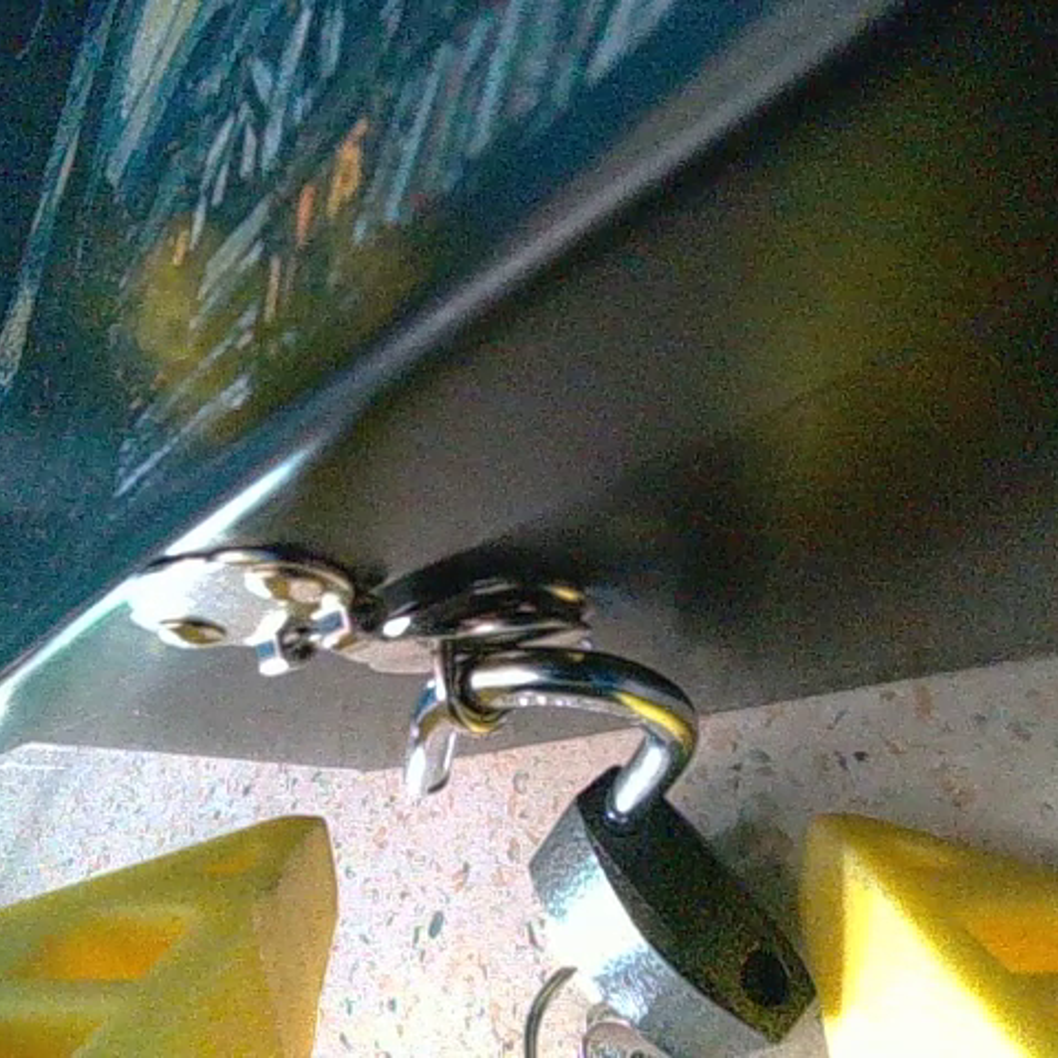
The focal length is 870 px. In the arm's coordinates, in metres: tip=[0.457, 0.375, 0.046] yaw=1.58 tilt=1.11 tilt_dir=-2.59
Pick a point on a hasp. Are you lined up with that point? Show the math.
Hasp: pixel (287, 618)
Where the gripper would land, going straight down: (602, 860)
Gap right in the picture ~ 0.013 m (measured in the arm's xy plane; from this camera angle, the point appears left of the landing spot)
Gap up in the picture ~ 0.015 m
Picture right, in the arm's axes = (cos(yaw), sin(yaw)) = (cos(1.58), sin(1.58)) = (-0.009, 1.000)
Picture up, in the arm's axes = (-sin(yaw), cos(yaw)) = (-1.000, -0.009)
Move = gap right * picture right + gap up * picture up = 0.013 * (-0.009, 1.000) + 0.015 * (-1.000, -0.009) = (-0.015, 0.013) m
Target = tip + move = (0.457, 0.375) + (-0.015, 0.013) = (0.442, 0.388) m
Distance to move = sqrt((-0.015)**2 + 0.013**2) = 0.01985 m
Lined up (within 0.02 m)? 0.01985 < 0.02, so yes
